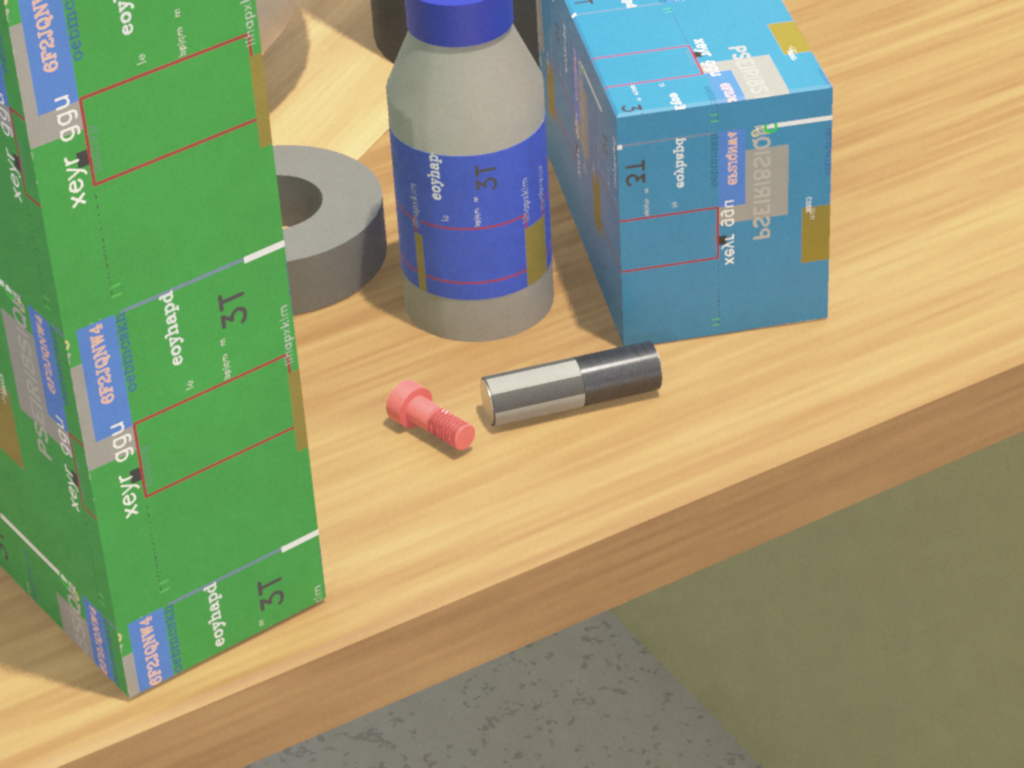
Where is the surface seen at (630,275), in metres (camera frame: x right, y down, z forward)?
(0.034, -0.031, 0.771)

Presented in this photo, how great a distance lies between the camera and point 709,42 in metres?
0.770

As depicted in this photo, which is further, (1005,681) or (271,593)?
(1005,681)

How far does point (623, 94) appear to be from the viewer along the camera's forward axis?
74.9 cm

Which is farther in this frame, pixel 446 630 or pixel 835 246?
pixel 835 246

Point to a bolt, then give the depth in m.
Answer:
(427, 414), 0.750 m

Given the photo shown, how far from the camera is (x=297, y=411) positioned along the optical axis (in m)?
0.663

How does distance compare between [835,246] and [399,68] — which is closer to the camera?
[399,68]

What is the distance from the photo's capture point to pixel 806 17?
944 mm

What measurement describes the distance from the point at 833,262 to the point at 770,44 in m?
0.082

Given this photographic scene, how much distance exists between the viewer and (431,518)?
72.7 centimetres

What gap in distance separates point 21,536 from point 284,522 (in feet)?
0.231

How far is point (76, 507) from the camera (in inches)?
25.50

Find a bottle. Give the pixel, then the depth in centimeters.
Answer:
[470,172], 75.9 centimeters

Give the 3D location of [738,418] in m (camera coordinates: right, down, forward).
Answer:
(0.064, 0.010, 0.756)

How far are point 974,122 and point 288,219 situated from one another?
227 mm

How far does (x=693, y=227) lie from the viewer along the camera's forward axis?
2.512 ft

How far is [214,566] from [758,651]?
3.984ft

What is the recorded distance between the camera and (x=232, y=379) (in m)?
0.645
